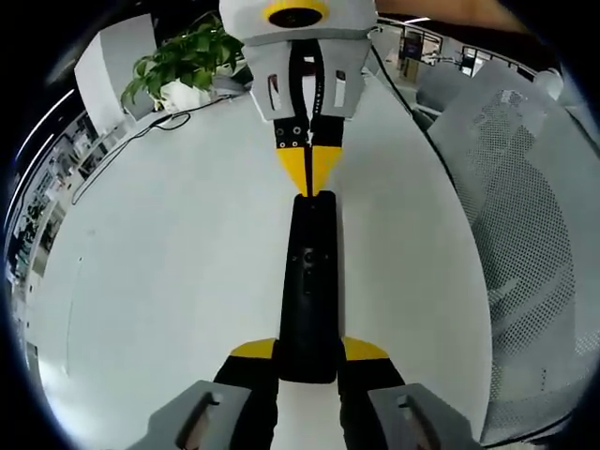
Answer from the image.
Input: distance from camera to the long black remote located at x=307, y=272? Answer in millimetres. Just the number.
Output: 153
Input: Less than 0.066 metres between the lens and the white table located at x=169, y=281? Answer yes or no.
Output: No
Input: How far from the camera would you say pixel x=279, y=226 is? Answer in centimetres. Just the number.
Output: 18.0
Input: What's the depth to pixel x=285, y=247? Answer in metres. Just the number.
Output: 0.169
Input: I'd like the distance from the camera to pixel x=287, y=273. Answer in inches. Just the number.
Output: 6.1
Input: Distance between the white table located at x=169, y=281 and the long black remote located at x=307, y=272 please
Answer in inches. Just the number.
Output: 5.4
